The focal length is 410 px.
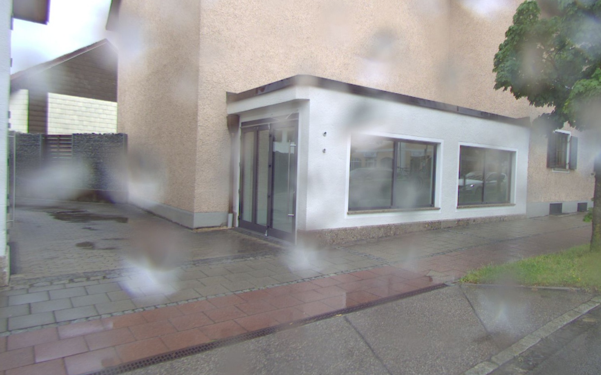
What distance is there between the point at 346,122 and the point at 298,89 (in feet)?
3.88

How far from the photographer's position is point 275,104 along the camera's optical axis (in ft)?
27.2

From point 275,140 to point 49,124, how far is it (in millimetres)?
27847

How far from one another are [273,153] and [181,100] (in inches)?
105

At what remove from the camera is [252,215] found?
1037cm

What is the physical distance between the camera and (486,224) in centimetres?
1029

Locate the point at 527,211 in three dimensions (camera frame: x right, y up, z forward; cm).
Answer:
(705, -73, 1217)

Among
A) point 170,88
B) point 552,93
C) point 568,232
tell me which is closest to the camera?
point 552,93

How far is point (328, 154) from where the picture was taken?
771 centimetres

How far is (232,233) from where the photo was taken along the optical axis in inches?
358

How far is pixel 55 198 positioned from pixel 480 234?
15606 millimetres

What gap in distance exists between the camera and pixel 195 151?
31.9ft

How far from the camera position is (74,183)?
16315 millimetres

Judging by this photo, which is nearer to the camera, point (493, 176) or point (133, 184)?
point (493, 176)

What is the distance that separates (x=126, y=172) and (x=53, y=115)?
68.4 feet

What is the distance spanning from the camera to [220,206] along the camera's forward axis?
1009 cm

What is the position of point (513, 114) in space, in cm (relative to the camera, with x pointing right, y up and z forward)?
(686, 225, 1262)

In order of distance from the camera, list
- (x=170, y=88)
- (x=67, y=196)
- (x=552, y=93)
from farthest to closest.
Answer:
(x=67, y=196)
(x=170, y=88)
(x=552, y=93)

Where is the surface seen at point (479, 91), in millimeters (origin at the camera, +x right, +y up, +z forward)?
(6196, 3194, 13584)

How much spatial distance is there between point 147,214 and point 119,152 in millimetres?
4112

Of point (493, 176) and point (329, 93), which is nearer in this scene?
point (329, 93)

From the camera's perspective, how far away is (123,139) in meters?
15.4

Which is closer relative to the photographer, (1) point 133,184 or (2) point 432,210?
(2) point 432,210
